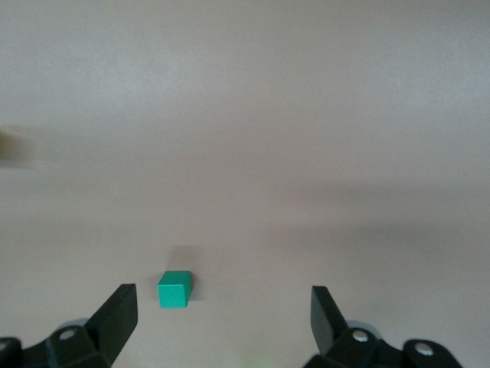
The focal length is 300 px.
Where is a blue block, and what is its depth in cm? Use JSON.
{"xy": [176, 284], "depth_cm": 52.9}
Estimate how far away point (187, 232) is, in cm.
55.8
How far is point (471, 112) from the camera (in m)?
0.50
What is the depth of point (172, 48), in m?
0.49
